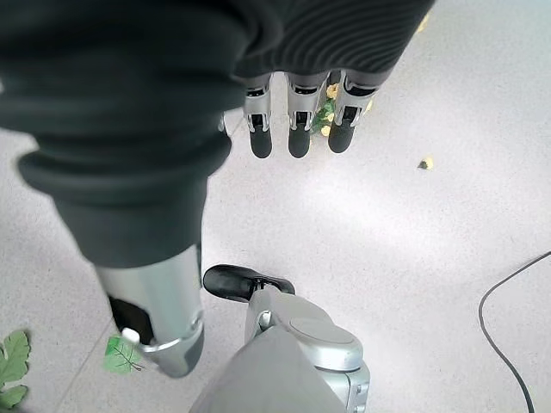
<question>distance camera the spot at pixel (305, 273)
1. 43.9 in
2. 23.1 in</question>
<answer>2</answer>
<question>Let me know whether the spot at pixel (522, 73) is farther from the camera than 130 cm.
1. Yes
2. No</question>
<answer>2</answer>
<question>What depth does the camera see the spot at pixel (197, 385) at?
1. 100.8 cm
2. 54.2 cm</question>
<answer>2</answer>
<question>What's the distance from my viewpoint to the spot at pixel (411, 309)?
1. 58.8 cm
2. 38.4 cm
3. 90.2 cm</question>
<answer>1</answer>
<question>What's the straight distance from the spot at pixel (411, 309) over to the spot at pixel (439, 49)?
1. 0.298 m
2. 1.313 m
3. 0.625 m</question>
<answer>3</answer>
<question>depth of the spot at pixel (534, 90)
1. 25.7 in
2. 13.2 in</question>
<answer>1</answer>
